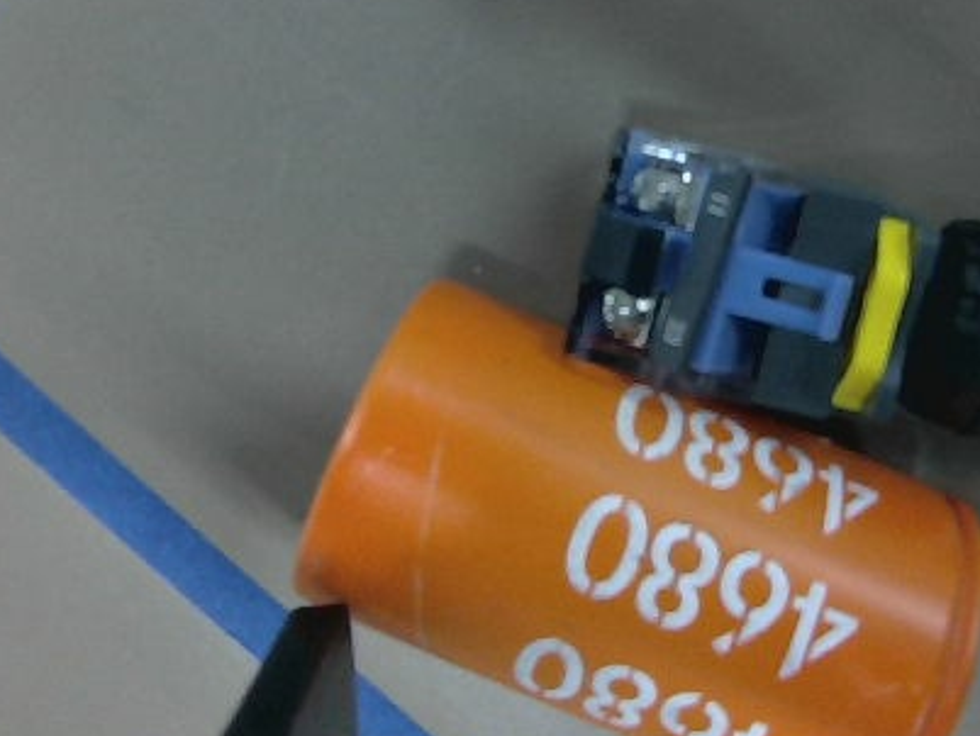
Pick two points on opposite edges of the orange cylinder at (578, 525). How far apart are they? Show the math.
Real size ≈ 8.0 cm
Edge pixels: (348, 426), (964, 691)
Apparent size = √((964 − 348)² + (691 − 426)²) = 671 px
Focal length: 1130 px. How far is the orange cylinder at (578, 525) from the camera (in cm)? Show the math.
Distance from the camera = focal length × real size / apparent size = 1130 × 8.0 / 671 = 13.5 cm
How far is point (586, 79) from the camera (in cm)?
17.3
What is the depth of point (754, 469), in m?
0.142
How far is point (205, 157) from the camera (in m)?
0.177
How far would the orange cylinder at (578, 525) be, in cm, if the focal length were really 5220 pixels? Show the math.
Distance from the camera = focal length × real size / apparent size = 5220 × 8.0 / 671 = 62.2 cm
